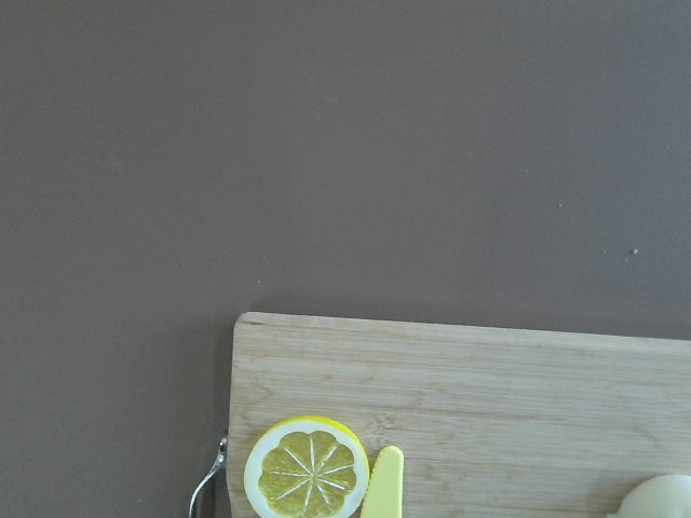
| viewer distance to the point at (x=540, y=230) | 9.6 inches |
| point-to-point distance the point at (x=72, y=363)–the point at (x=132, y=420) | 1.6 inches |
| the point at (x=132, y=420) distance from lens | 9.9 inches |
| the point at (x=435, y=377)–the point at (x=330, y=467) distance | 2.5 inches |
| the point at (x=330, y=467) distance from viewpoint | 9.2 inches |
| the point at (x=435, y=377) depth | 9.3 inches |
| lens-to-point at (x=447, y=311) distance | 9.7 inches |
